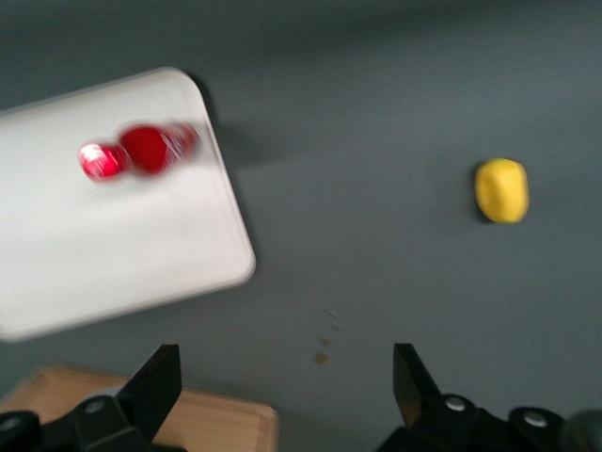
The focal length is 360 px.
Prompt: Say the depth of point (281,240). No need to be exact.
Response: Depth: 47 cm.

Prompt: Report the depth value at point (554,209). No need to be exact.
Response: It's roughly 47 cm from the lens.

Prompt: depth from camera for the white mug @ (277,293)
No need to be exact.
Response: This photo doesn't show any white mug.

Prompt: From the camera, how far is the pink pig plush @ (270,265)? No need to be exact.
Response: I can't see the pink pig plush here.

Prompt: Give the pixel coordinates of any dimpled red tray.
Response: This photo doesn't show any dimpled red tray.

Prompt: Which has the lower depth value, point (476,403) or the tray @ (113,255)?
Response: The tray @ (113,255) is nearer the lens.

